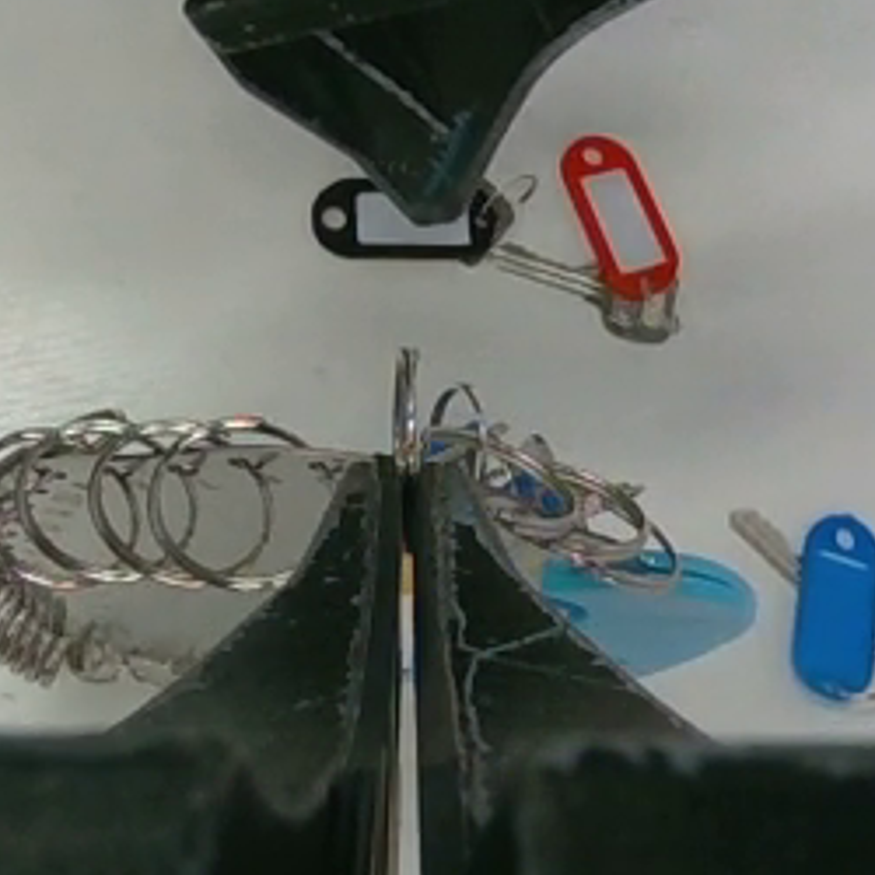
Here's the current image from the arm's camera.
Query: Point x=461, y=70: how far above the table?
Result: It's 100 mm up.
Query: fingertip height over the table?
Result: I'd estimate 178 mm.
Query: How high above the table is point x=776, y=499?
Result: Its height is 0 mm.
